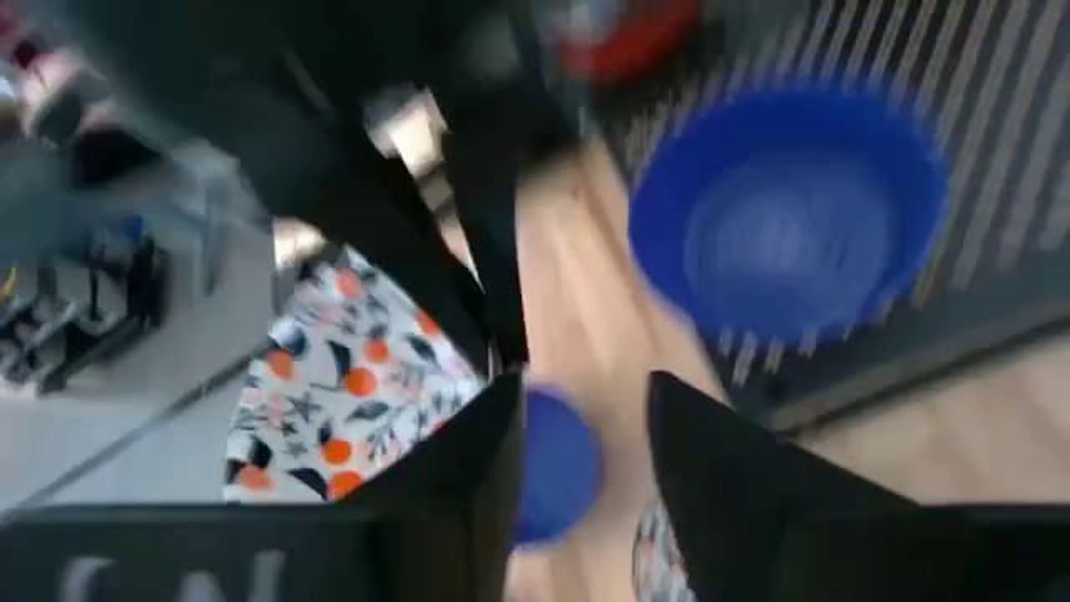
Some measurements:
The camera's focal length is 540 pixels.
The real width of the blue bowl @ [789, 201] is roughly 11.7 cm.
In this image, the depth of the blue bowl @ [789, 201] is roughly 25.8 cm.
